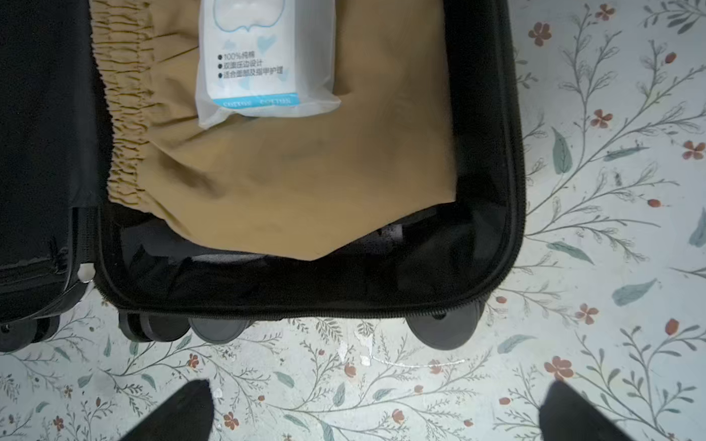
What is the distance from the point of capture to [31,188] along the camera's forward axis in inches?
13.87

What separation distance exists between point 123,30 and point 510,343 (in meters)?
0.371

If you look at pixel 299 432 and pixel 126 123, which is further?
pixel 299 432

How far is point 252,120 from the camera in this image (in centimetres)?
23.1

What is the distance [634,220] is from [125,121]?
38.6 cm

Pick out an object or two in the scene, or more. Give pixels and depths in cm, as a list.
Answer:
- folded tan garment (303, 163): 21.6 cm
- white packet (267, 17): 20.5 cm

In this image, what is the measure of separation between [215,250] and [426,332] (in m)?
0.172

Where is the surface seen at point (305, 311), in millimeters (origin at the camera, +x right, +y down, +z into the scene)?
(-30, 54, 223)

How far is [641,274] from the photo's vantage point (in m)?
0.237

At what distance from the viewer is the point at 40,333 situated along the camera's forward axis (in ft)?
1.515

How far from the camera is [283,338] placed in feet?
1.163

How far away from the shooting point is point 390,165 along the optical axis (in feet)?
0.670

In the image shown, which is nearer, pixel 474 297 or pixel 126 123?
pixel 474 297

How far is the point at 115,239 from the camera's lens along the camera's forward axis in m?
0.296

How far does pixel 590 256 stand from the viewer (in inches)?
9.81

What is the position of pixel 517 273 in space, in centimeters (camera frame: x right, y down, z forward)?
(13.5, 4.0, 27.0)

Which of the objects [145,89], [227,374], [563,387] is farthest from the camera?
[227,374]

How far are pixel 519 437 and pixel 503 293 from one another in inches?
4.33
